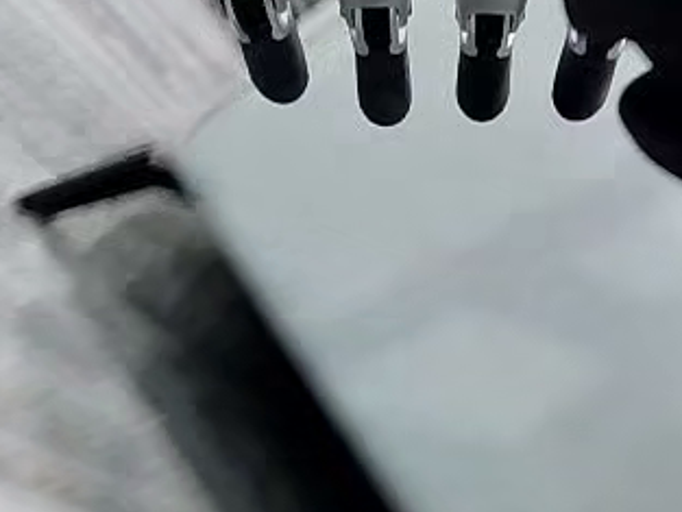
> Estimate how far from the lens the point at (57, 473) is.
44.3 cm
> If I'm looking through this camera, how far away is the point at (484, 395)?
45.5 cm
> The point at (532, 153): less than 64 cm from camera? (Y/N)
Y
